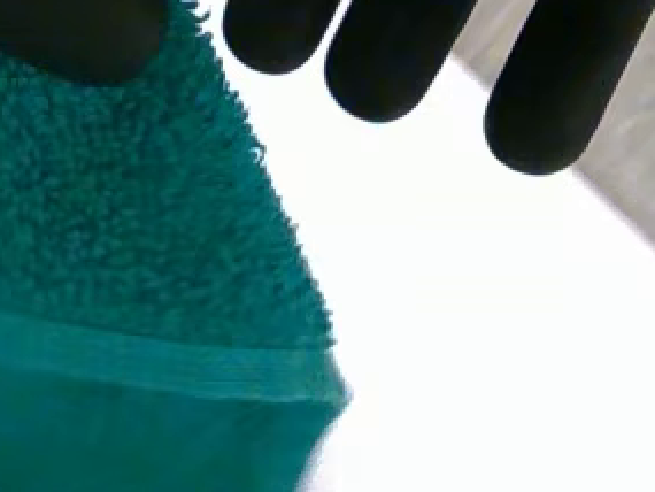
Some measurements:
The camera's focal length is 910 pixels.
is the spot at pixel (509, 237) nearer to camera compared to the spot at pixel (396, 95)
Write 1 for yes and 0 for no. 0
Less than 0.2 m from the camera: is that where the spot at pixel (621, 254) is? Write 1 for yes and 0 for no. 0
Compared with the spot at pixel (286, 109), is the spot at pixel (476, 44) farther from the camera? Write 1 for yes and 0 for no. 1
